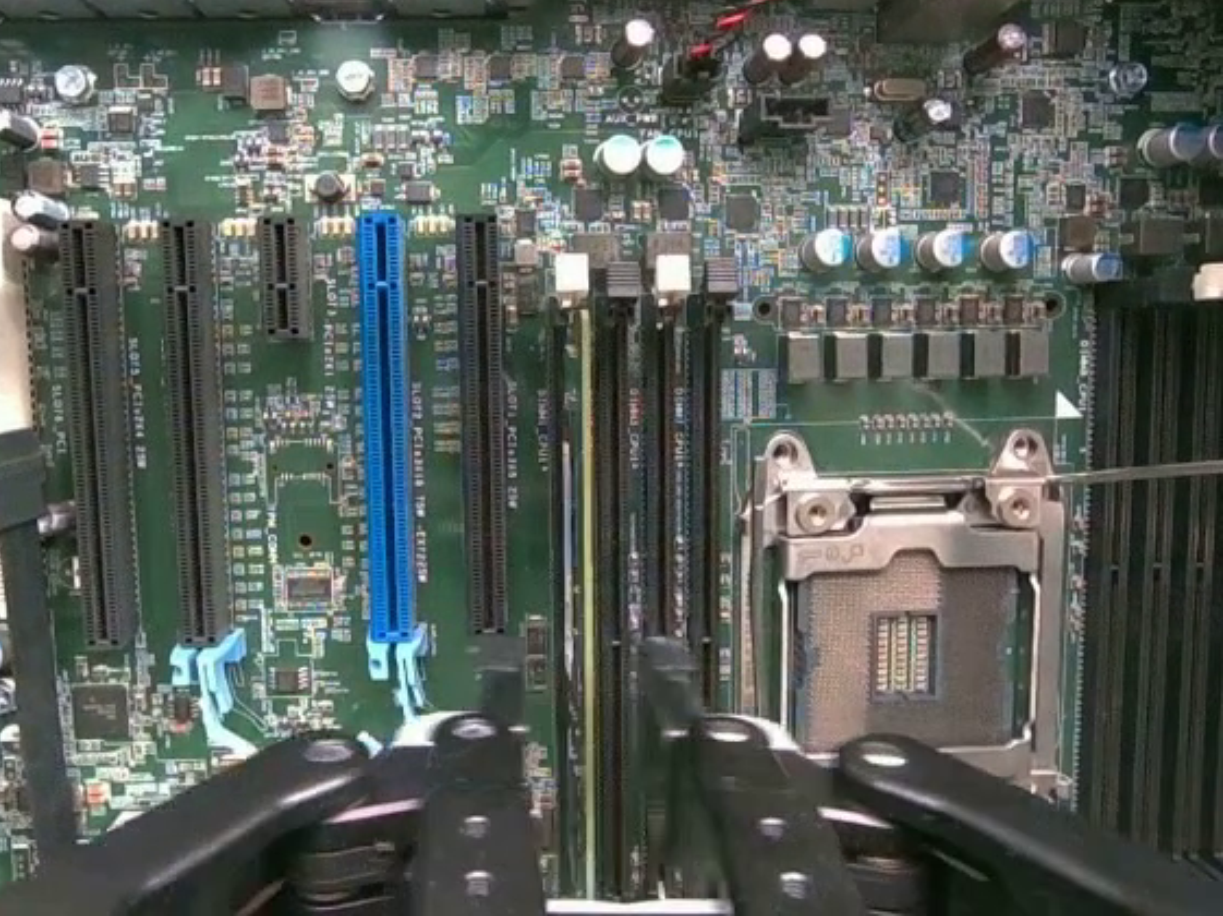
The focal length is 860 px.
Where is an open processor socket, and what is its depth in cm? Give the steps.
Pixel: (894, 624)
Endpoints: (753, 598), (1061, 609)
Size in pixels = √((1061 - 753)² + (609 - 598)²) = 308 px
Real size ≈ 7.3 cm
Distance = focal length · real size / size in pixels = 860 · 7.3 / 308 = 20.4 cm
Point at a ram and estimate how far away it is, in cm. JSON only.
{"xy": [589, 500], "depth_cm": 19.0}
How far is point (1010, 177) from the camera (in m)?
0.191
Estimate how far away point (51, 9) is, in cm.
17.3
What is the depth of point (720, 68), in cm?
17.1
